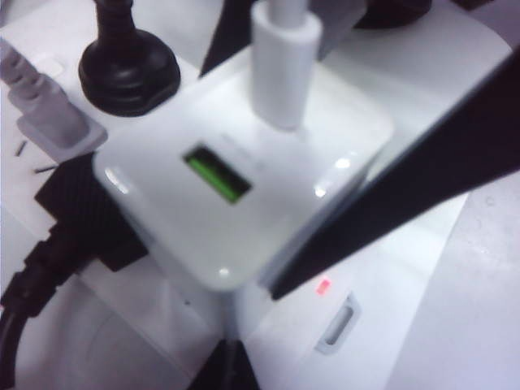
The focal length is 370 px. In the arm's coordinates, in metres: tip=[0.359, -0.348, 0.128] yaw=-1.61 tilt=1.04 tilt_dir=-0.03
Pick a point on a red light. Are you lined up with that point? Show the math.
Red light: at (323, 286)
Going straight down, the gripper lands at: (230, 343)
Error right in the image: about 0.031 m
Error up in the image: about 0.028 m
Image right, in the arm's axes = (cos(yaw), sin(yaw)) = (cos(-1.61), sin(-1.61)) = (-0.039, -0.999)
Image up, in the arm's axes = (-sin(yaw), cos(yaw)) = (0.999, -0.039)
Move = error right * image right + error up * image up = 0.031 * (-0.039, -0.999) + 0.028 * (0.999, -0.039) = (0.027, -0.032) m
New position = tip + move = (0.359, -0.348) + (0.027, -0.032) = (0.386, -0.380) m
Distance to move = sqrt(0.027^2 + (-0.032)^2) = 0.042 m
Lined up (within 0.02 m)? 0.042 >= 0.02, so no
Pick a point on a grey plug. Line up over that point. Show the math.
Grey plug: at (69, 123)
Going straight down, the gripper lands at: (230, 343)
Error right in the image: about -0.070 m
Error up in the image: about 0.080 m
Image right, in the arm's axes = (cos(yaw), sin(yaw)) = (cos(-1.61), sin(-1.61)) = (-0.039, -0.999)
Image up, in the arm's axes = (-sin(yaw), cos(yaw)) = (0.999, -0.039)
Move = error right * image right + error up * image up = -0.070 * (-0.039, -0.999) + 0.080 * (0.999, -0.039) = (0.083, 0.067) m
New position = tip + move = (0.359, -0.348) + (0.083, 0.067) = (0.442, -0.281) m
Distance to move = sqrt(0.083^2 + 0.067^2) = 0.107 m
Lined up before the move (within 0.02 m)? 0.107 >= 0.02, so no
